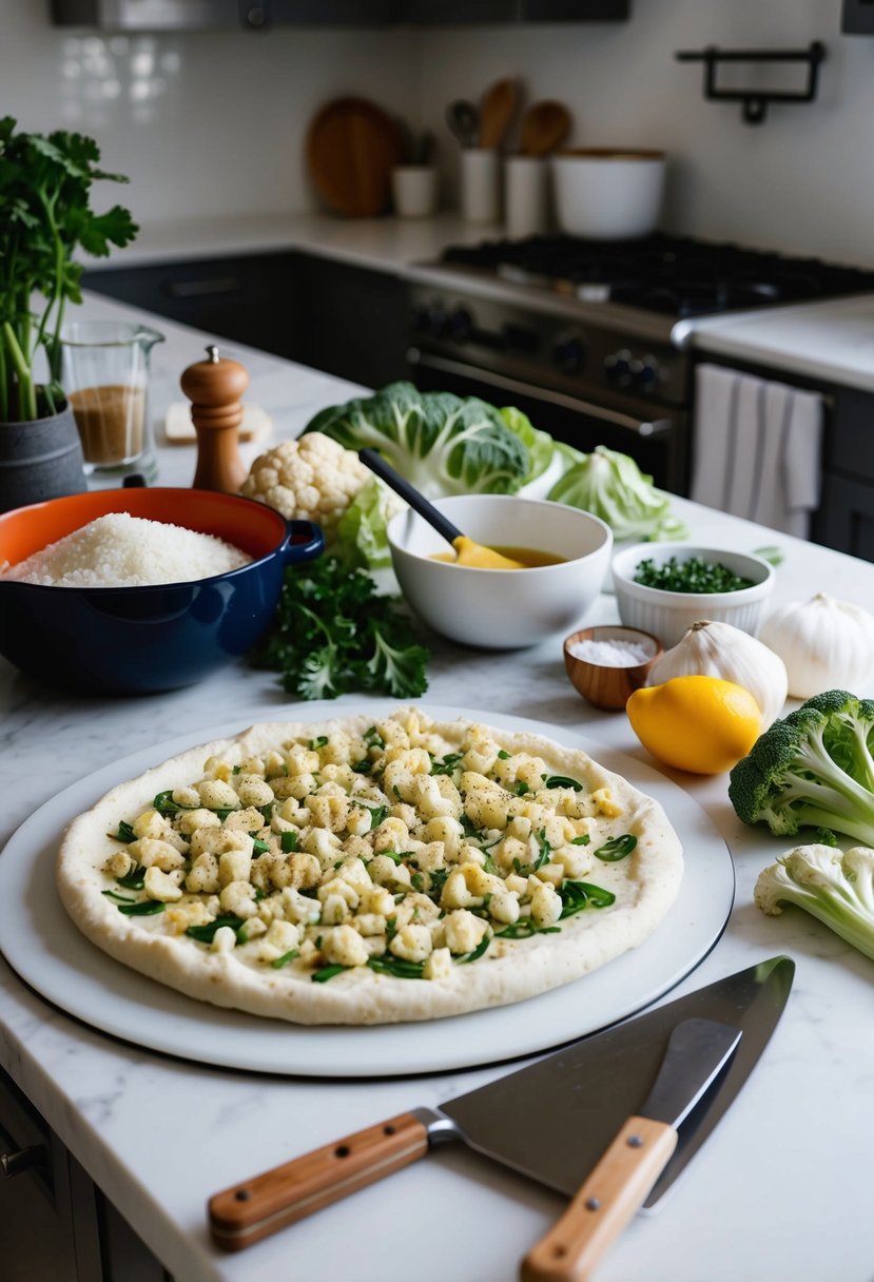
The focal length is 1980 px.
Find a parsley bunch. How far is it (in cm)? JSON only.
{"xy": [341, 636], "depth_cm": 133.1}
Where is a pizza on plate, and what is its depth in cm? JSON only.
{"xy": [369, 867], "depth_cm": 106.7}
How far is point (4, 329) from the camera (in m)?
1.424
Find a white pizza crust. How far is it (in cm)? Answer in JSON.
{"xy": [358, 983], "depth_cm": 99.3}
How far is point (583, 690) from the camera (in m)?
1.281
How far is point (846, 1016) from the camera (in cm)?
100.6
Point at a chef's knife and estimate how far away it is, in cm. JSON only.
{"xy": [537, 1110], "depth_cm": 94.0}
